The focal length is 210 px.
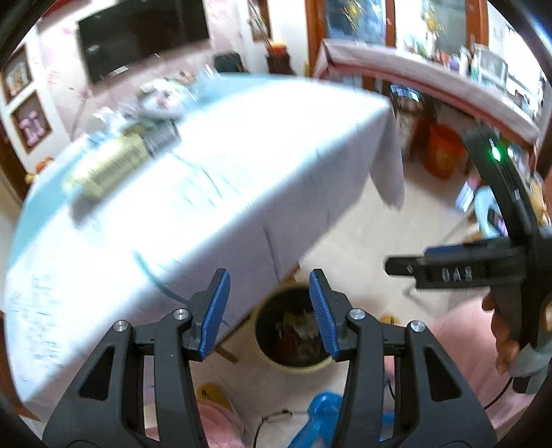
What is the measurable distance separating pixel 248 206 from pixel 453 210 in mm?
1479

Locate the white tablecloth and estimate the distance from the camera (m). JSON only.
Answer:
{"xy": [242, 165], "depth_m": 0.175}

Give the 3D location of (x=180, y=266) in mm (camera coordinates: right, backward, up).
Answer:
(-58, -123, -31)

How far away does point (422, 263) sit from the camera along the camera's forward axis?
15.9 centimetres

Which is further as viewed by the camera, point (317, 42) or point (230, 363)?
point (317, 42)

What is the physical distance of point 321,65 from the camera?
35.49 inches

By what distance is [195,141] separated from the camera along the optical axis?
0.216 meters

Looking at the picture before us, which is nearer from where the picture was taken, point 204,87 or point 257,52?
point 204,87

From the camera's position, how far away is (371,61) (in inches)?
28.59

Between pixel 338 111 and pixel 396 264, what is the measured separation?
0.198 m

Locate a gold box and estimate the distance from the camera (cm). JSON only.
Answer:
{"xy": [107, 169], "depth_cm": 16.1}

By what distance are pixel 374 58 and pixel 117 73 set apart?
1716 mm

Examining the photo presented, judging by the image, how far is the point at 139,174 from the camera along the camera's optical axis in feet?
0.610

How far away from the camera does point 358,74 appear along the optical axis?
0.821m

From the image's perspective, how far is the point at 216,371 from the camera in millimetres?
636

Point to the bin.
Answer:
(297, 369)

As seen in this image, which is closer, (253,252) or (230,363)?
(253,252)

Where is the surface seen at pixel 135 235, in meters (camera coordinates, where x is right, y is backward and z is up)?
(-0.103, -0.136, -0.013)

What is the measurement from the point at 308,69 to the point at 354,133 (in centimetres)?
224.8

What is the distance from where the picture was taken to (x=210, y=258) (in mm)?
139
